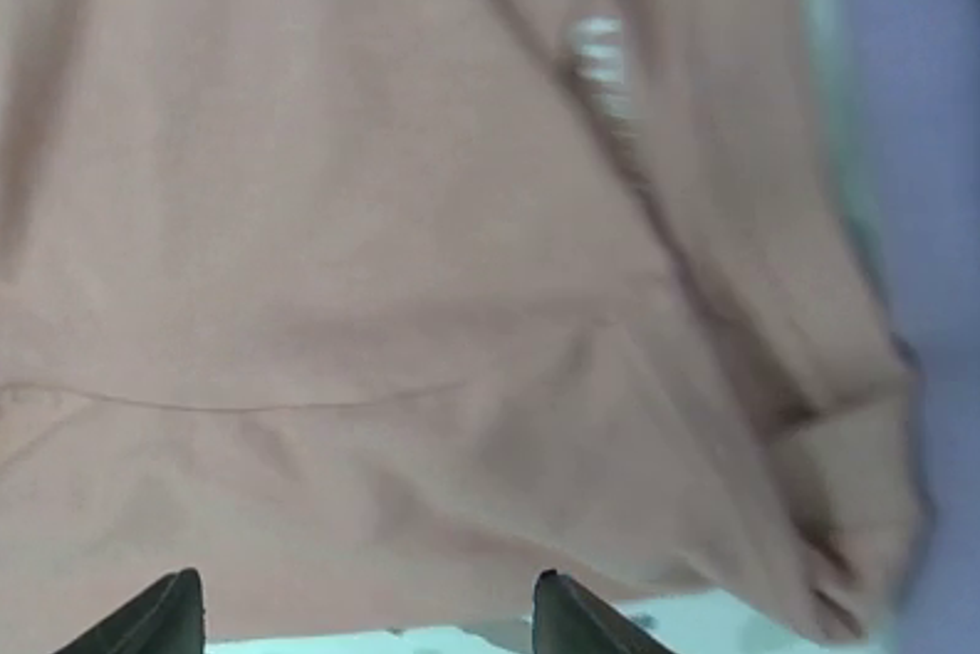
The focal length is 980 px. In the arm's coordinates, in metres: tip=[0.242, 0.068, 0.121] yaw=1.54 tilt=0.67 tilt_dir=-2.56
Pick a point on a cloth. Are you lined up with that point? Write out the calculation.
Cloth: pixel (60, 236)
Spot straight below the gripper: (553, 408)
Error right in the image: about -0.149 m
Error up in the image: about 0.036 m
Image right, in the arm's axes = (cos(yaw), sin(yaw)) = (cos(1.54), sin(1.54)) = (0.031, 1.000)
Image up, in the arm's axes = (-sin(yaw), cos(yaw)) = (-1.000, 0.031)
Move = error right * image right + error up * image up = -0.149 * (0.031, 1.000) + 0.036 * (-1.000, 0.031) = (-0.041, -0.148) m
Target = tip + move = (0.242, 0.068) + (-0.041, -0.148) = (0.201, -0.080) m
Distance to move = sqrt((-0.041)^2 + (-0.148)^2) = 0.154 m
Lined up (within 0.02 m)? 0.154 >= 0.02, so no
